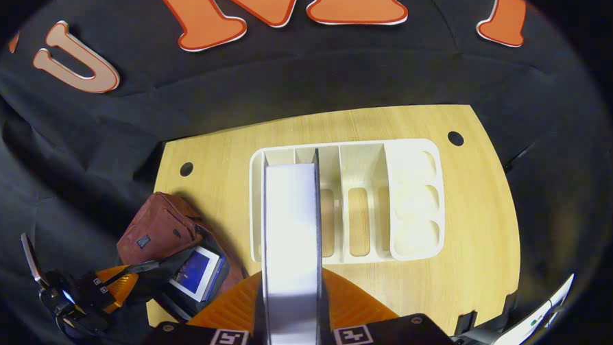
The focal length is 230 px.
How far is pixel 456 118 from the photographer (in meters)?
0.574

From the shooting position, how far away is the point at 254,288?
11.5 centimetres

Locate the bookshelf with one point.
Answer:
(347,202)

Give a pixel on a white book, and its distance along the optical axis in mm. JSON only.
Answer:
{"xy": [291, 236], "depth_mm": 120}

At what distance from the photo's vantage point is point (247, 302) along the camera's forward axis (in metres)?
0.097

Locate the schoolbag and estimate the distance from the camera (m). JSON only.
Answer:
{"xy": [155, 239], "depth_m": 0.461}

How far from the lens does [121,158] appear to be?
0.541 meters

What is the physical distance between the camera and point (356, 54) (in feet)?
1.192

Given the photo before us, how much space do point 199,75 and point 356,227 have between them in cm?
51.3

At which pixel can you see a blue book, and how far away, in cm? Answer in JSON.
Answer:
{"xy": [195, 271], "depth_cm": 46.4}

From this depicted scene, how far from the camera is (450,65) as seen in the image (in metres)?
0.364

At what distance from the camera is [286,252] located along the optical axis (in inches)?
4.66

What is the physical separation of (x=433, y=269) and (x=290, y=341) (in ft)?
1.534

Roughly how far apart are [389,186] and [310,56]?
30.6cm

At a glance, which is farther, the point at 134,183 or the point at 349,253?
the point at 134,183

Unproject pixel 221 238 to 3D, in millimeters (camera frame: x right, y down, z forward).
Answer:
(-224, 200, 536)

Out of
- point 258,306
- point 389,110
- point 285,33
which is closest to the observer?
point 258,306

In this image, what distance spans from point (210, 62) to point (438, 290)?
29.47 inches

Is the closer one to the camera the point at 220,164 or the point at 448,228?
the point at 448,228

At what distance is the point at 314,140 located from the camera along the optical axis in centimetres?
62.1

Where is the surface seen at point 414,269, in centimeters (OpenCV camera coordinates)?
(25.9, 25.0, 42.6)
